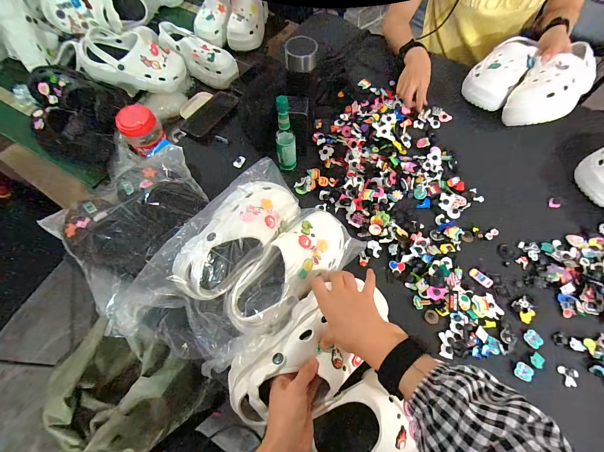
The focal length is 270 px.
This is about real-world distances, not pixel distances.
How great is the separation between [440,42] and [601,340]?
0.815 m

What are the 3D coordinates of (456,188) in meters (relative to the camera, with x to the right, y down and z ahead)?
(0.338, -0.082, 0.595)

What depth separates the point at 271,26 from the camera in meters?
0.955

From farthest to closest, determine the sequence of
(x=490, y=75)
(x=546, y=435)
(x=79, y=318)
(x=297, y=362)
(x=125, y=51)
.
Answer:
(x=79, y=318) > (x=125, y=51) > (x=490, y=75) > (x=297, y=362) > (x=546, y=435)

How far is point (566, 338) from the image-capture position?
0.470 m

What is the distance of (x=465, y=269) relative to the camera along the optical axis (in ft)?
1.721

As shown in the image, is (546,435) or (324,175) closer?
(546,435)

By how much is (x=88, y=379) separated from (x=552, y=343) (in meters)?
1.204

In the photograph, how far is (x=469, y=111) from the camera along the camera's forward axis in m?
0.687

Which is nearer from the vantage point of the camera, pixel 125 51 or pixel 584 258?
pixel 584 258

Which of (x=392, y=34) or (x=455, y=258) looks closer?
(x=455, y=258)

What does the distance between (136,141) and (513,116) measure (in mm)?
876

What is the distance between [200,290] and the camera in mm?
413

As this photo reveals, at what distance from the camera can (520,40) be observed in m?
0.650

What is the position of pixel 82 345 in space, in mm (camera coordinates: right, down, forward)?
(-702, 384, 872)

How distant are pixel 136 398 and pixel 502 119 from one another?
124.6 centimetres

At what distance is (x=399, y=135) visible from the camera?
642 mm

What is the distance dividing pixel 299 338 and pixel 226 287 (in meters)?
0.135

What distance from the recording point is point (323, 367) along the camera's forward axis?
38.7 centimetres

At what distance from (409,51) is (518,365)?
0.711 metres

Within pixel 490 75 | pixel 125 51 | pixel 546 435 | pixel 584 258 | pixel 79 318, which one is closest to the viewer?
pixel 546 435

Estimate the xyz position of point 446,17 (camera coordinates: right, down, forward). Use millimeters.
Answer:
(393, -568, 740)

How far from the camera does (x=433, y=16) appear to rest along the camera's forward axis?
2.553ft
